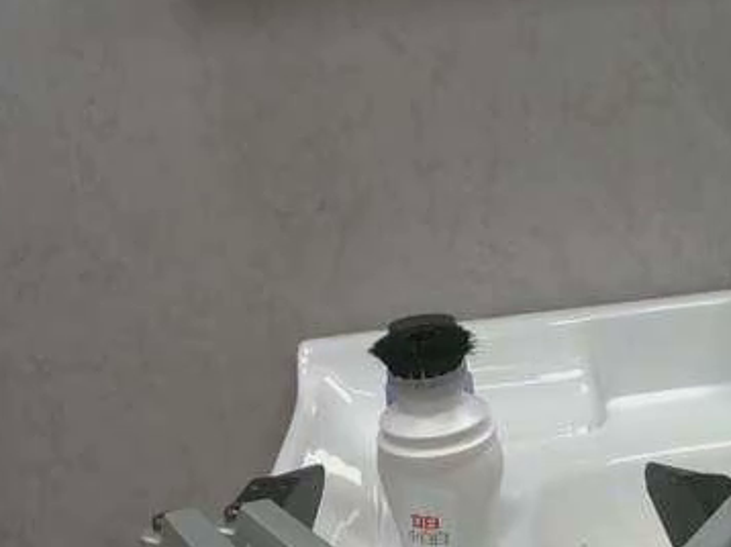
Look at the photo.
(1) distance camera the white bottle @ x=437, y=458
(Unit: metres) Roughly is fine. Just the number.
Solution: 0.37
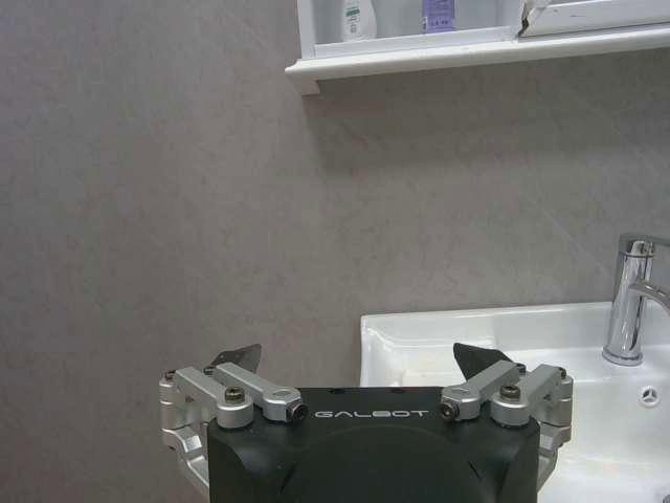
(2) distance camera the grey wall @ x=210, y=210
(Unit: metres) Roughly is fine. Just the number.
Solution: 0.69
